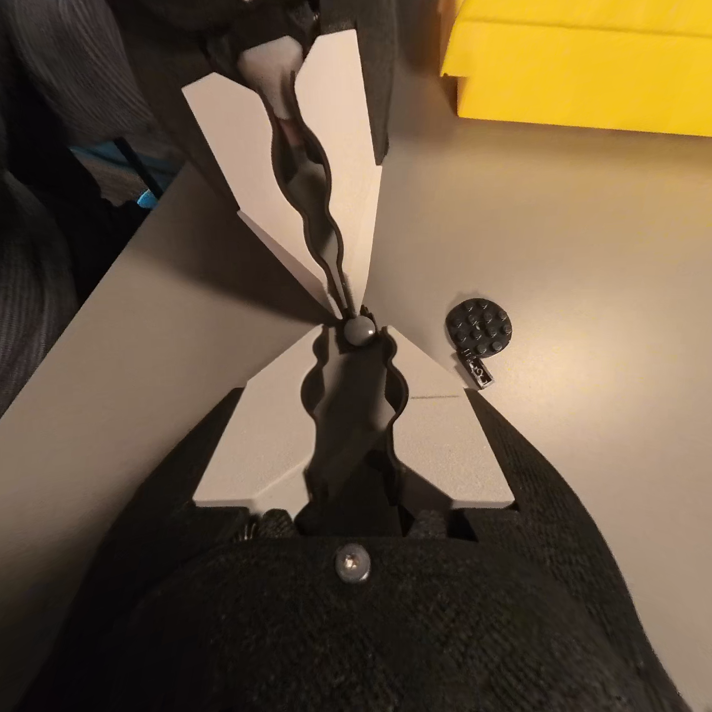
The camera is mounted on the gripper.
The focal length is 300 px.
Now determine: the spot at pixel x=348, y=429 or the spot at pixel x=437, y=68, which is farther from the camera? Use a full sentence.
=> In terms of distance to the camera, between the spot at pixel x=348, y=429 and the spot at pixel x=437, y=68 the larger belongs to the spot at pixel x=437, y=68.
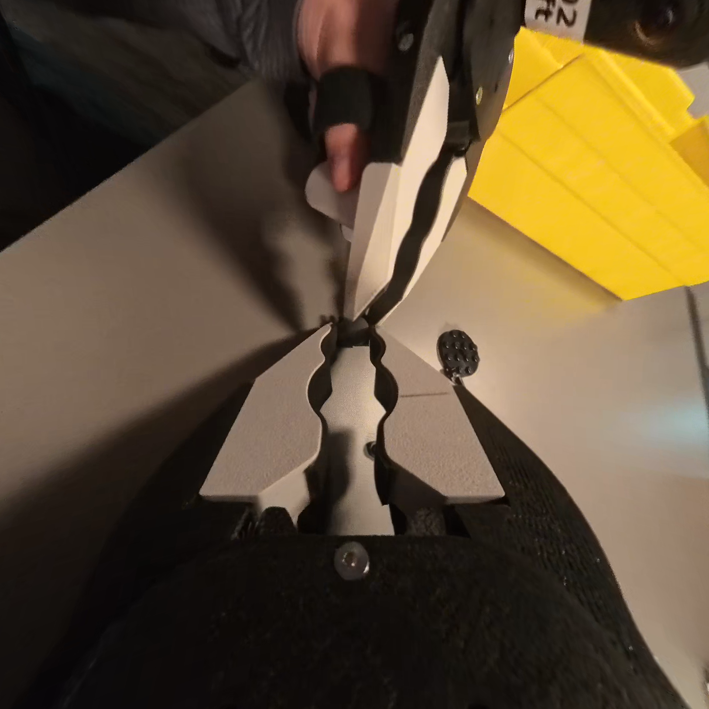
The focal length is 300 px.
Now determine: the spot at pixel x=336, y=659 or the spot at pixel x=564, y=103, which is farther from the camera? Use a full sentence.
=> In terms of distance to the camera, between the spot at pixel x=336, y=659 and the spot at pixel x=564, y=103 the larger belongs to the spot at pixel x=564, y=103.
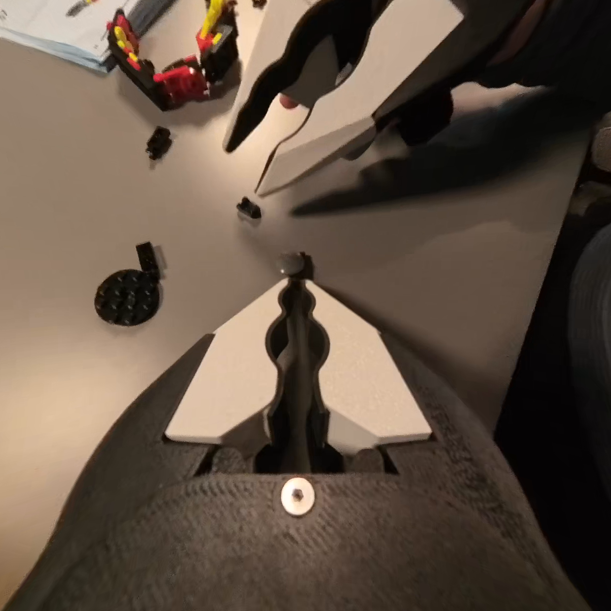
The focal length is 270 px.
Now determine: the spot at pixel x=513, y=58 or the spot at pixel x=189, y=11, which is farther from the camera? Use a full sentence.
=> In terms of distance to the camera, between the spot at pixel x=513, y=58 and the spot at pixel x=189, y=11 the larger belongs to the spot at pixel x=189, y=11.
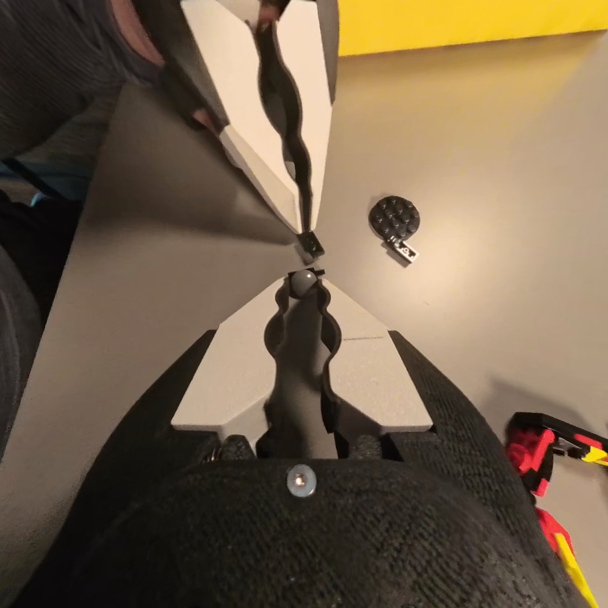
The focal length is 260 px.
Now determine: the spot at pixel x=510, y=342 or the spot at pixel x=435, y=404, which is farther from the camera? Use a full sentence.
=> In terms of distance to the camera, between the spot at pixel x=510, y=342 and the spot at pixel x=435, y=404 the larger belongs to the spot at pixel x=510, y=342.
